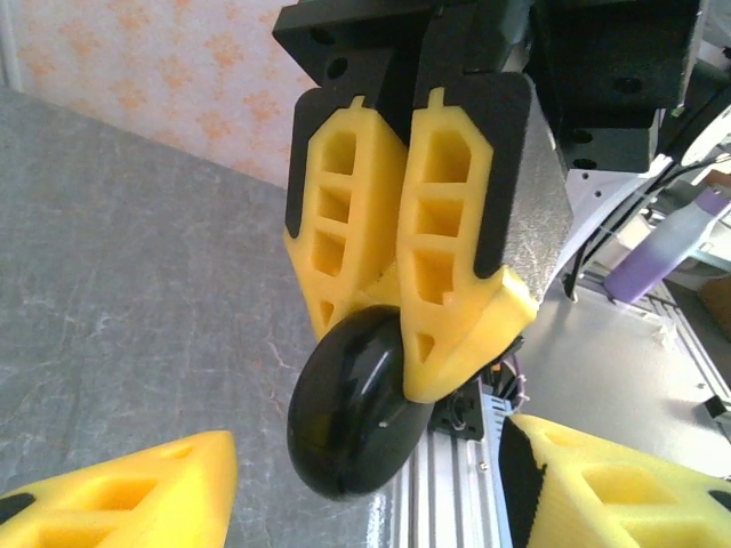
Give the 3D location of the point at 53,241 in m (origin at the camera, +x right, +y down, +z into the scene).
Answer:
(-0.352, -0.039, 0.511)

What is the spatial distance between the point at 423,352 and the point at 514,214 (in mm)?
35

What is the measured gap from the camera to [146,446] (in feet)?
1.290

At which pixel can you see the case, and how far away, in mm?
(350,418), 91 mm

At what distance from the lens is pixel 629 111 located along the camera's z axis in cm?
11.1

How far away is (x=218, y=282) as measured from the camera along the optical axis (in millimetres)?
554

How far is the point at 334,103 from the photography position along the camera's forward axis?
4.33 inches

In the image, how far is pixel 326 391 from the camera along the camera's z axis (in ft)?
0.304

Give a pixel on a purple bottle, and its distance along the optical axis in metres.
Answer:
(675, 246), 0.768 metres

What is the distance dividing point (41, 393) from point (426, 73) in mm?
446

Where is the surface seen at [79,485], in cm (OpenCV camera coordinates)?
(-4.3, 3.2, 6.8)

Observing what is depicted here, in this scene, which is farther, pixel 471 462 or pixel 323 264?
pixel 471 462

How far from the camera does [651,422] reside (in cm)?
65.3

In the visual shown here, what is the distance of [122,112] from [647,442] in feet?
3.108

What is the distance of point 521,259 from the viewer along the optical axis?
9.3 cm

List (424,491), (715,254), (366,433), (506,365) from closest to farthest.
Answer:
(366,433) → (424,491) → (506,365) → (715,254)

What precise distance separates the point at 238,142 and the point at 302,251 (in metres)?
0.699

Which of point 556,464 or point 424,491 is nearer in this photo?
point 556,464

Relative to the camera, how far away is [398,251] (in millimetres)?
102
